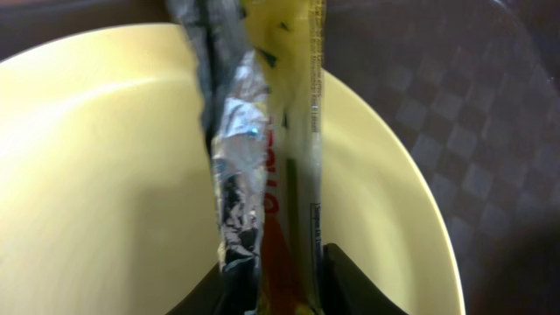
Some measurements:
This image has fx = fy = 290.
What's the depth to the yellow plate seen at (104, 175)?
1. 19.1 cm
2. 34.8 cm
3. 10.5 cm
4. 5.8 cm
3
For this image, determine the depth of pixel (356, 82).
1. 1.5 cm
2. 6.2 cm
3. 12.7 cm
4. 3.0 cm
3
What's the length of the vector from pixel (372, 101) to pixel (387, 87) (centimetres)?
1.0 cm
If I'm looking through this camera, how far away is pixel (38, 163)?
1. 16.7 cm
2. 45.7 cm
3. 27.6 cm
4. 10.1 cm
4
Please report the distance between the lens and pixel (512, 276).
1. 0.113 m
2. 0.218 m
1
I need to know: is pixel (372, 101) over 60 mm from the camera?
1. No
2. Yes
2
